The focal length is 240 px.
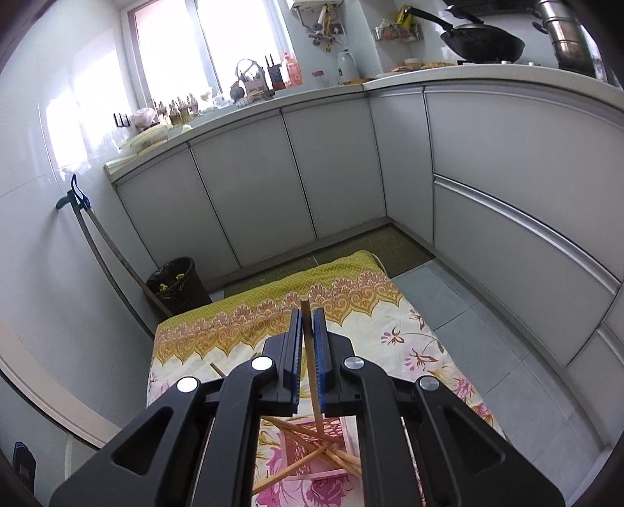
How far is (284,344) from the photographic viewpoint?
9.6cm

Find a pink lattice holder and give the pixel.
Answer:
(304, 467)

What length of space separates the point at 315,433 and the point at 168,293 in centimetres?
73.8

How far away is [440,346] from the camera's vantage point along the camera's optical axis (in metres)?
0.351

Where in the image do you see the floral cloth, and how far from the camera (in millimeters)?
[410, 351], 361 millimeters

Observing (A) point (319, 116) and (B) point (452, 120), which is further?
(A) point (319, 116)

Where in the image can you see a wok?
[484, 41]

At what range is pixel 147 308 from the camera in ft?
2.655

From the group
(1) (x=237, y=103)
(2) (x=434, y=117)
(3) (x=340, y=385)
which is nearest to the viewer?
(3) (x=340, y=385)

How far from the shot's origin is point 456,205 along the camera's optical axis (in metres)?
0.679

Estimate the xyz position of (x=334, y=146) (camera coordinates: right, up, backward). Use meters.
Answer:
(0.116, 0.486, -0.969)

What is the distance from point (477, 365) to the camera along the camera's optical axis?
535 millimetres

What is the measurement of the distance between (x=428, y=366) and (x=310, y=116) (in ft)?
3.144

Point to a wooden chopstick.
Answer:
[309, 347]

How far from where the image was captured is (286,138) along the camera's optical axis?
2.957 feet

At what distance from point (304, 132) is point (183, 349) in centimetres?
89.5

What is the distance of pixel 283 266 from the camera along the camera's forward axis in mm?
1213

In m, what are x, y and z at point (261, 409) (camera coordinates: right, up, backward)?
(-0.015, -0.050, -0.067)

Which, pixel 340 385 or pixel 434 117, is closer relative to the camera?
pixel 340 385

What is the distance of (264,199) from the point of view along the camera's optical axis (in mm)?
1007

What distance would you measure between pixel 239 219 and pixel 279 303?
0.605 meters
